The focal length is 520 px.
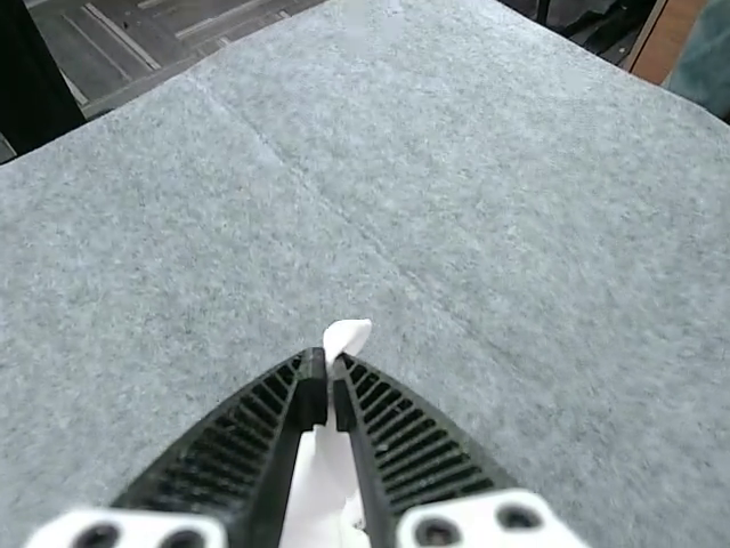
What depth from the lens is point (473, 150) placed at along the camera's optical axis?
41.0 cm

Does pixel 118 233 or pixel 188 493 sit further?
pixel 118 233

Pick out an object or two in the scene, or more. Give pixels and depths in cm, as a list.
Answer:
- room floor (103,46): 164.7 cm

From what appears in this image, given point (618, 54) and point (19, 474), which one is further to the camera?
point (618, 54)

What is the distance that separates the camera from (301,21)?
496 mm

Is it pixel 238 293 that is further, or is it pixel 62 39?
pixel 62 39

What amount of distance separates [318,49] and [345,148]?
12.5cm

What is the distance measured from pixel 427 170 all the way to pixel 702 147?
0.223m

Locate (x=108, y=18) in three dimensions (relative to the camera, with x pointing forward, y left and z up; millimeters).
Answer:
(1729, 814, 829)

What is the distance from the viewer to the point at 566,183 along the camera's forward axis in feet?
1.292

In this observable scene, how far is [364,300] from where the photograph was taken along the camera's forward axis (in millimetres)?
338

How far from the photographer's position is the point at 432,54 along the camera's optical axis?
1.546 feet

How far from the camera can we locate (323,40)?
481 mm

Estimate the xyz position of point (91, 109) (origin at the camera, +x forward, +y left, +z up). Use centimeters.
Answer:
(149.1, 75.0, 45.7)

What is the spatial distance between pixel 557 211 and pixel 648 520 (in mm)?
204

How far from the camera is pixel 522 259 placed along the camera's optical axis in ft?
1.172

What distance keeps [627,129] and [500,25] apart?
160 mm

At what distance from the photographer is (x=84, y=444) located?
0.287m
